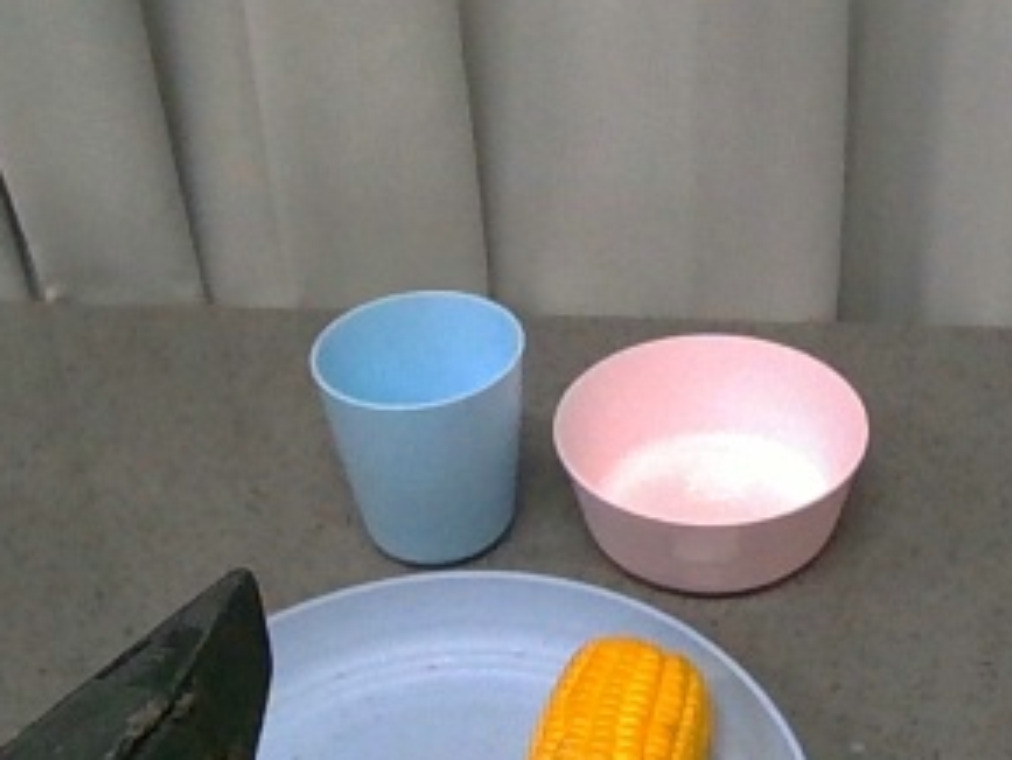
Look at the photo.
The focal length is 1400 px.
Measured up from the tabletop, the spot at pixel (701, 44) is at 14.8 cm.
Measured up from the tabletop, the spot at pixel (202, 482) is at 0.0 cm.
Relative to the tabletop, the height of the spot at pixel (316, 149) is 9.4 cm.
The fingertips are 29.1 cm off the tabletop.
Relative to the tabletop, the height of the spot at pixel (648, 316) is 0.0 cm.
